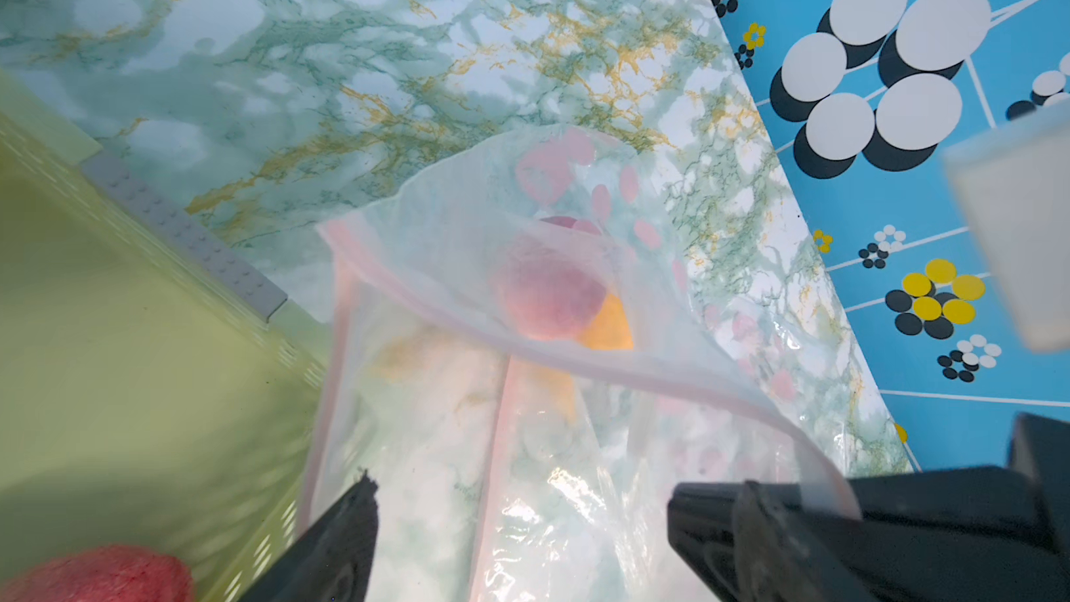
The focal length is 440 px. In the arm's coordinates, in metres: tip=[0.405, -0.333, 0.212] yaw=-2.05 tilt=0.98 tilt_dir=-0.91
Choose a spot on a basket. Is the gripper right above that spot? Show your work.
Basket: at (110, 397)
Where the gripper would land: (370, 470)
Offset right in the image ≈ -0.118 m
Offset up in the image ≈ 0.032 m
Image right, in the arm's axes = (cos(yaw), sin(yaw)) = (cos(-2.05), sin(-2.05)) = (-0.461, -0.887)
Image up, in the arm's axes = (-sin(yaw), cos(yaw)) = (0.887, -0.461)
Move = offset right × image right + offset up × image up = -0.118 × (-0.461, -0.887) + 0.032 × (0.887, -0.461) = (0.083, 0.090) m
Target = tip + move = (0.405, -0.333) + (0.083, 0.090) = (0.488, -0.243) m
Length of the move = √(0.083² + 0.090²) = 0.122 m
Lined up (within 0.02 m)? 0.122 ≥ 0.02, so no
